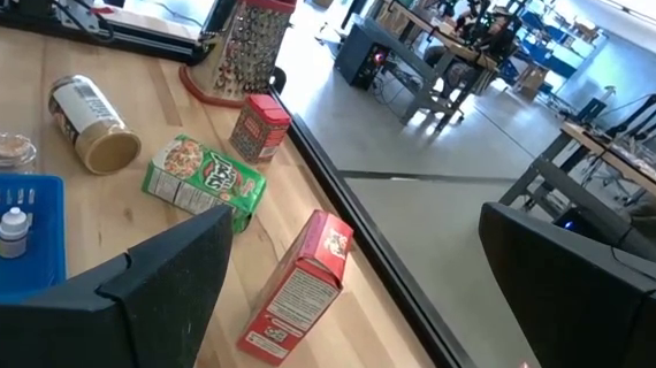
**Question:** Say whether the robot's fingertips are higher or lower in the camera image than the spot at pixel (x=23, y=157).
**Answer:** The robot's fingertips are lower in the camera image.

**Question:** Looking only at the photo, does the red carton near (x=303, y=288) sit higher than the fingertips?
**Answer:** No.

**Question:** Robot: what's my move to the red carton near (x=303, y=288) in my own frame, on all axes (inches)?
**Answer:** That's 1.3 inches left, 5.4 inches down and 5.4 inches forward.

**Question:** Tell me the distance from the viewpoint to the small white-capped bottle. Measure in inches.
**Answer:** Looks like 11.2 inches.

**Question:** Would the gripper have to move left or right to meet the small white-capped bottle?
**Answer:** That's left.

